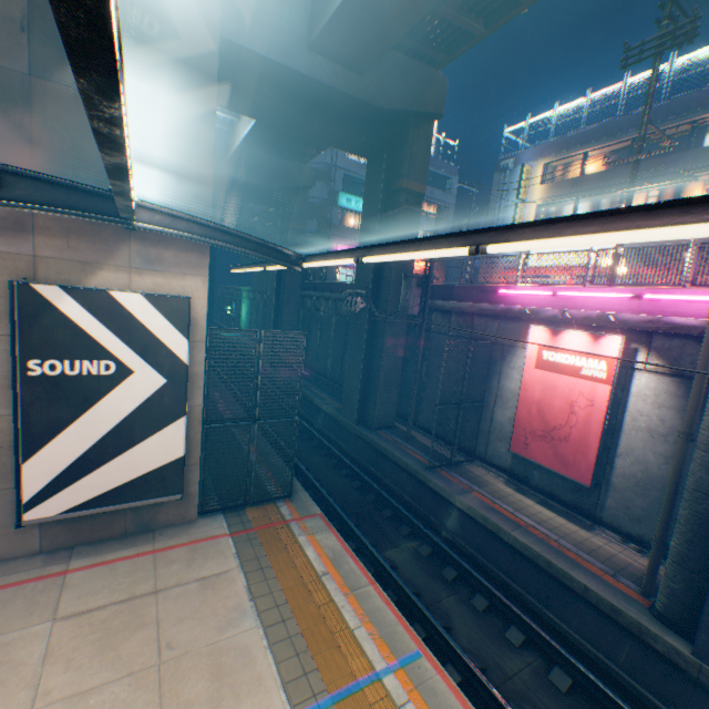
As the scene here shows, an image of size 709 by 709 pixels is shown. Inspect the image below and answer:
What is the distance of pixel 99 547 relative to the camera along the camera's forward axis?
7645 millimetres

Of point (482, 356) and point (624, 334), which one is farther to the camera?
point (482, 356)

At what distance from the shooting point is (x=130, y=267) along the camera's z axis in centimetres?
726

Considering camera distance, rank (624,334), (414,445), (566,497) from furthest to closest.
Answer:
(414,445), (566,497), (624,334)

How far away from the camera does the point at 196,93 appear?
7.30 metres

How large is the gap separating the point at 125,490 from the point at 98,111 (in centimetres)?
729

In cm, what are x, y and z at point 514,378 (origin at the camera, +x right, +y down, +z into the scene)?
(583, 87, 1291)

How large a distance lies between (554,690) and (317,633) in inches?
193

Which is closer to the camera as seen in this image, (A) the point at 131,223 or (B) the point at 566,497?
(A) the point at 131,223

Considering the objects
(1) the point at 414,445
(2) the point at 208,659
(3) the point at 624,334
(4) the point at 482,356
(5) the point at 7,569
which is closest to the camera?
(2) the point at 208,659

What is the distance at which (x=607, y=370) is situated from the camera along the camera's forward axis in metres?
9.73

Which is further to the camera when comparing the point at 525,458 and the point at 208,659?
the point at 525,458

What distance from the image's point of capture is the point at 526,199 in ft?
89.5

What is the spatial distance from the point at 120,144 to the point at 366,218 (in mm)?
15038

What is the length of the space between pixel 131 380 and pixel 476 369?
1110 cm

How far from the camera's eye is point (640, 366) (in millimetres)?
9617

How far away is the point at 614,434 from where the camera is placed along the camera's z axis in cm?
1016

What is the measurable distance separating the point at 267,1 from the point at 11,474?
46.8 ft

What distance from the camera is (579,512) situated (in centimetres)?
1092

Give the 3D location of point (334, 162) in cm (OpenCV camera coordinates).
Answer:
(-186, -1745, 3219)

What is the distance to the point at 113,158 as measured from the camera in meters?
2.89

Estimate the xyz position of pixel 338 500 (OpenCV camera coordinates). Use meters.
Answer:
(-0.58, 5.24, 12.74)

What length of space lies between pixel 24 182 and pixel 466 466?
14.3 meters
